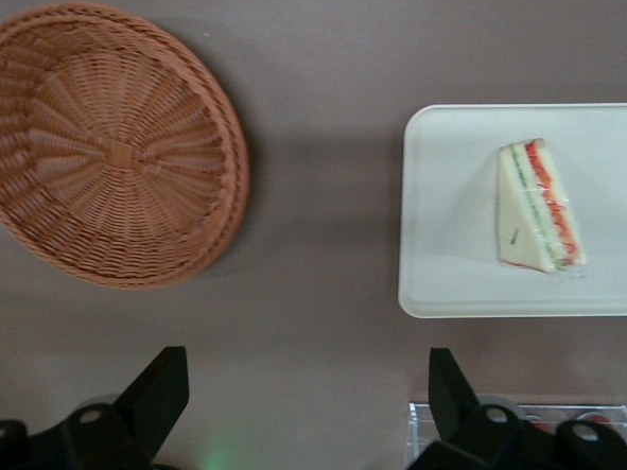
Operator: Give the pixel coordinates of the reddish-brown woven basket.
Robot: [118, 152]
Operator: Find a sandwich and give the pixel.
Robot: [540, 208]
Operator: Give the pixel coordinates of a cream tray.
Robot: [456, 227]
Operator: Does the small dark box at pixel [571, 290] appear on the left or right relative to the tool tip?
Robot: not in this picture
